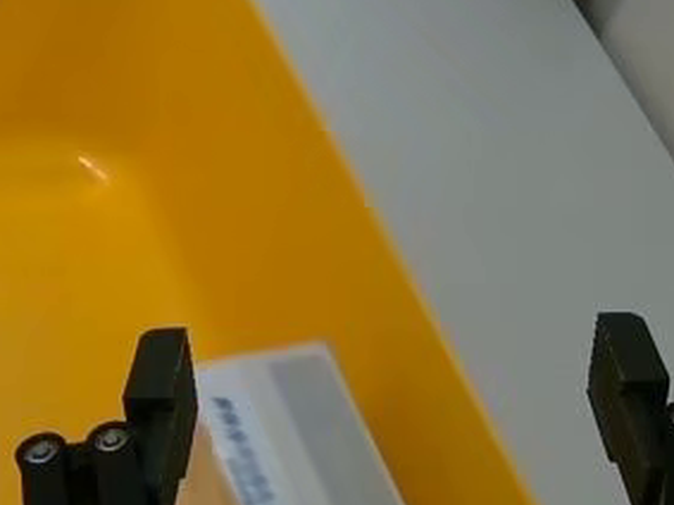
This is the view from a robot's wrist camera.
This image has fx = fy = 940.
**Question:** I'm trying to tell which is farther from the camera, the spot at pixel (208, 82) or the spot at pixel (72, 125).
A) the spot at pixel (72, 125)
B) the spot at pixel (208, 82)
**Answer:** A

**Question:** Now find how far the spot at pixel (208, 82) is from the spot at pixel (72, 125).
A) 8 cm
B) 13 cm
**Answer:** A

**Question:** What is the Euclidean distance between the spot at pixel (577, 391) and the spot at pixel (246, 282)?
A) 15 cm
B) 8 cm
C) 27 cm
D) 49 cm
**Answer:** A

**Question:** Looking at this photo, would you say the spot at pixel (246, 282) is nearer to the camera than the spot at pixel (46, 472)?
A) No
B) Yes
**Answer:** A

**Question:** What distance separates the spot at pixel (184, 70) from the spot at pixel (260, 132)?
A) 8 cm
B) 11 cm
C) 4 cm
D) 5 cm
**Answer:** D

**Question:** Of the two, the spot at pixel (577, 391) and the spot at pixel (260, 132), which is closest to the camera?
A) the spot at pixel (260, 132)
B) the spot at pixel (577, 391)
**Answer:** A

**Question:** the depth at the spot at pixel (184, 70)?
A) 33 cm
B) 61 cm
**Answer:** A

